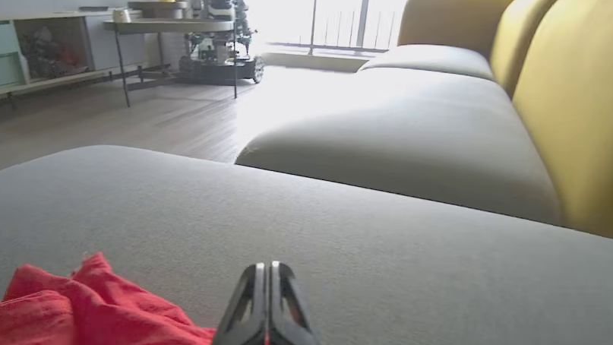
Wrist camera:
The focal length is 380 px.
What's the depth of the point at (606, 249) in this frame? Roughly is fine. About 16 inches from the camera.
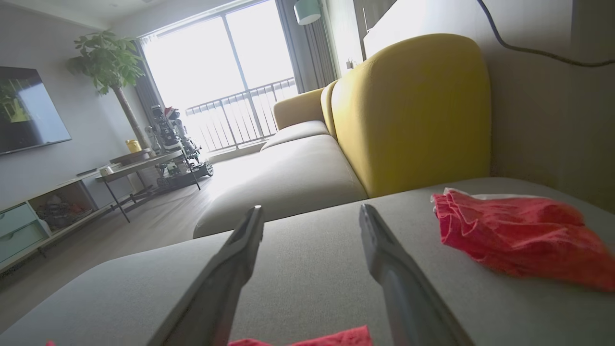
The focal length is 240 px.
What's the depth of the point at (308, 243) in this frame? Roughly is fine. About 16 inches from the camera.
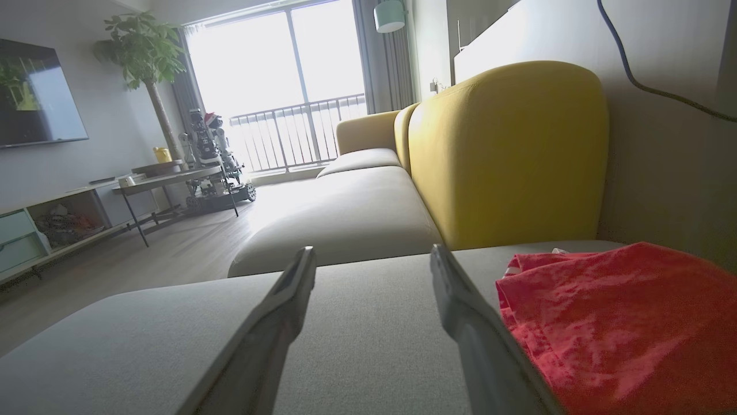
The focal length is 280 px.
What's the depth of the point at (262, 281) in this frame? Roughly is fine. About 20 inches from the camera.
